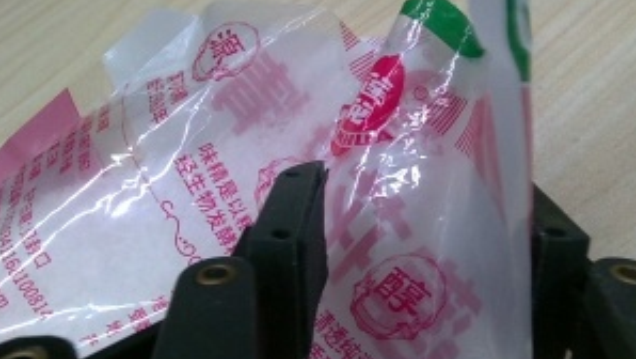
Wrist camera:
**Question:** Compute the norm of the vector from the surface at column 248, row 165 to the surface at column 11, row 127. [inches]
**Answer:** 5.3 inches.

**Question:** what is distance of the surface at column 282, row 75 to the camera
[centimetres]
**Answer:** 11.5 centimetres.

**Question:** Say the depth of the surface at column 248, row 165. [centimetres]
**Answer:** 11.0 centimetres.

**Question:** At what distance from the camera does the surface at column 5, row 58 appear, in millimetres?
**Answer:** 222 millimetres.

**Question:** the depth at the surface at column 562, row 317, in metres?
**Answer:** 0.072 metres.

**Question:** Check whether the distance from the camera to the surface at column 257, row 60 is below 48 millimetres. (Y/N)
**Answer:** N.

